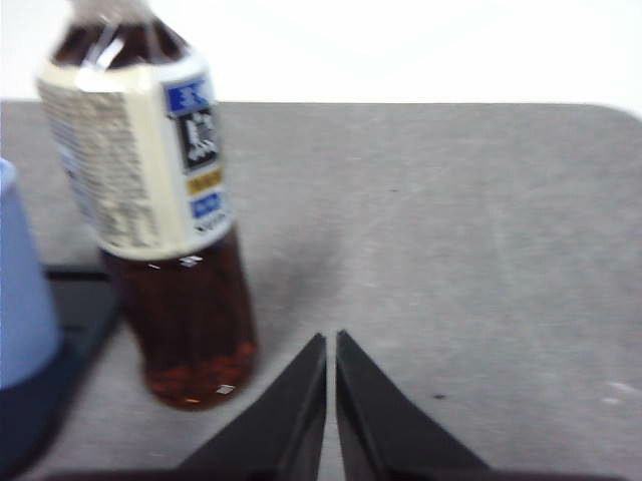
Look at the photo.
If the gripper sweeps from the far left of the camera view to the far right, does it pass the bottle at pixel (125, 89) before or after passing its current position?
Before
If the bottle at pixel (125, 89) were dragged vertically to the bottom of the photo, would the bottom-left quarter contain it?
Yes
